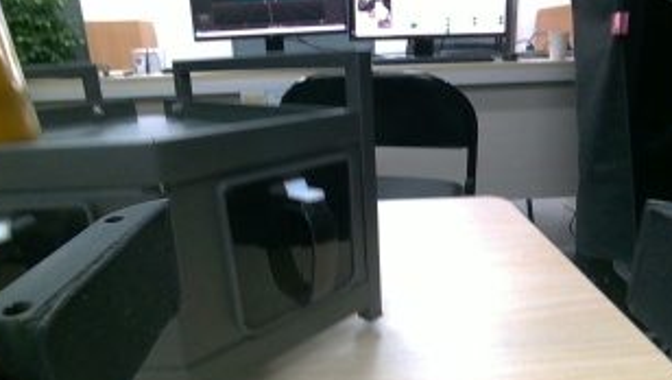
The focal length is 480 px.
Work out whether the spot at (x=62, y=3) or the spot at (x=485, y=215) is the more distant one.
The spot at (x=62, y=3)
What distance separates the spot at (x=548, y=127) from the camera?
162.5 cm
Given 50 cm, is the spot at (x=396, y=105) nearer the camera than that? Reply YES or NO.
NO
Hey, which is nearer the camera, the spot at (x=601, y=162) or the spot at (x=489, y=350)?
The spot at (x=489, y=350)
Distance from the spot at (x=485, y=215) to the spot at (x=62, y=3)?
417.4 cm
